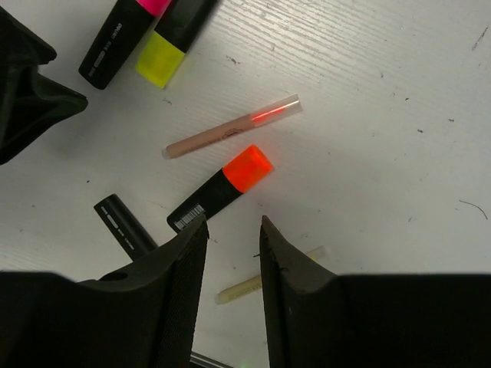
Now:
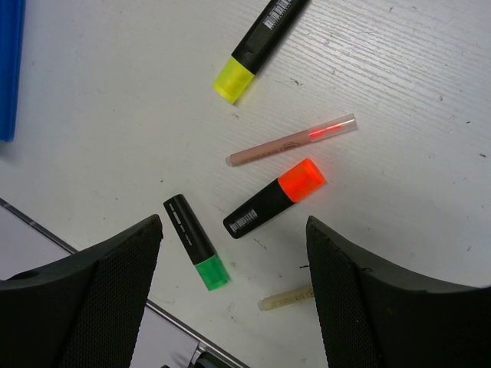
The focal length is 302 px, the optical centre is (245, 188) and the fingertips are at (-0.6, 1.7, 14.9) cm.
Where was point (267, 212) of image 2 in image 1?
[214, 206]
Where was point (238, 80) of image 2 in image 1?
[166, 60]
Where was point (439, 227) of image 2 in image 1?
[383, 202]
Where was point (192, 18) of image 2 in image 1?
out of view
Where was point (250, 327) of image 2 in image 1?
[207, 323]
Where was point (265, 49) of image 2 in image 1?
[194, 22]
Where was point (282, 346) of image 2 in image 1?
[243, 335]
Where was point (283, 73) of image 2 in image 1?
[218, 51]
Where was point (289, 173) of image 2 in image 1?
[234, 162]
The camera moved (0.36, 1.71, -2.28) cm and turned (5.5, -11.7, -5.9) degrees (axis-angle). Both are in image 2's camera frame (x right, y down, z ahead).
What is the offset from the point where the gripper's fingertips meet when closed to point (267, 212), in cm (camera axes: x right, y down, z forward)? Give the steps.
In image 1: (214, 206)
Lens distortion: small
Without the rotation = (214, 206) rotated by (-5.5, 11.7, 5.9) degrees = (273, 235)
Parallax in y = 235 - 212 = 23 px
Pixels from centre = 235 - 188 = 47 px
Depth = (focal length × move down - pixels from centre × move ahead) / parallax = (302 × 1.71 - 47 × (-2.28)) / 23 = (516.42 - (-107.16)) / 23 = 623.58 / 23 = 27.1 cm
Right of the camera = (x - centre x) × depth / focal length = (267 - 245) × 27.1 / 302 = 2.0 cm
Down from the camera = (y - centre y) × depth / focal length = (212 - 188) × 27.1 / 302 = 2.2 cm
From the fingertips = (right, down, depth) - fingertips = (2.0, 2.2, 27.1) - (-0.6, 1.7, 14.9) = (2.6, 0.5, 12.2) cm
If I closed now, would that point be between the fingertips? no
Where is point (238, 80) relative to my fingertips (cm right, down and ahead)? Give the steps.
In image 1: (166, 60)
Lens distortion: small
Without the rotation = (166, 60) rotated by (-5.5, 11.7, 5.9) degrees = (242, 92)
Parallax in y = 92 - 80 = 12 px
Pixels from centre = 92 - 188 = -96 px
Depth = (focal length × move down - pixels from centre × move ahead) / parallax = (302 × 1.71 - (-96) × (-2.28)) / 12 = (516.42 - 218.88) / 12 = 297.54 / 12 = 24.8 cm
Right of the camera = (x - centre x) × depth / focal length = (238 - 245) × 24.8 / 302 = -0.6 cm
Down from the camera = (y - centre y) × depth / focal length = (80 - 188) × 24.8 / 302 = -8.9 cm
From the fingertips = (right, down, depth) - fingertips = (-0.6, -8.9, 24.8) - (-0.6, 1.7, 14.9) = (0.0, -10.6, 9.9) cm
If I closed now, would that point be between the fingertips? no
